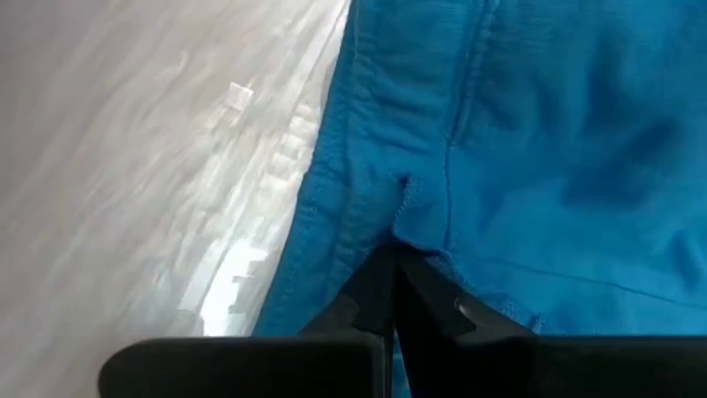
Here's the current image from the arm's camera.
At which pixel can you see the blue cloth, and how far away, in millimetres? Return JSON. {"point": [554, 166], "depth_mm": 125}
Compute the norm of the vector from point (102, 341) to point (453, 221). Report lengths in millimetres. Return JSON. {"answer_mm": 108}
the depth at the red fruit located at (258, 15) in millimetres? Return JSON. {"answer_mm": null}
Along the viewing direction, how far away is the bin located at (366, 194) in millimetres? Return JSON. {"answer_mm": null}
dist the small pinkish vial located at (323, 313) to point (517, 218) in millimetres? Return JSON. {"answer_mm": null}
